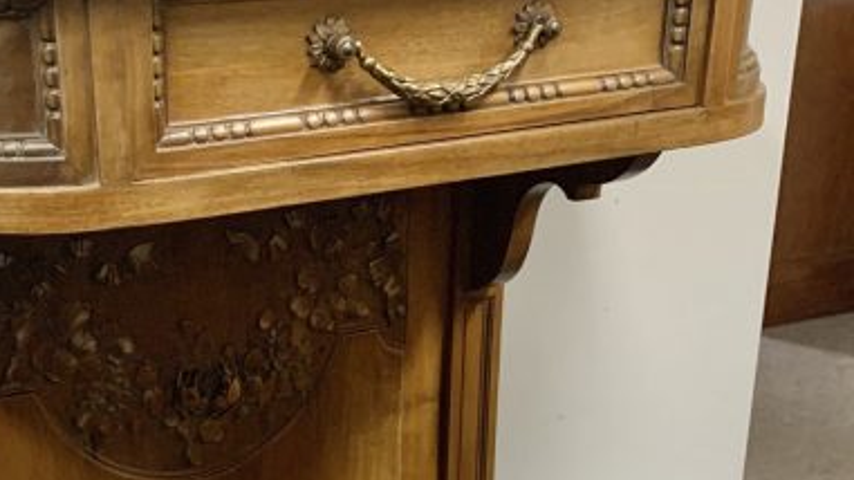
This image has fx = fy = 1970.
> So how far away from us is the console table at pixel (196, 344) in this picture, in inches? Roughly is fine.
That's 57 in.
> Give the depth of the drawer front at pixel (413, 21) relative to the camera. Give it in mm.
Maybe 1140 mm.
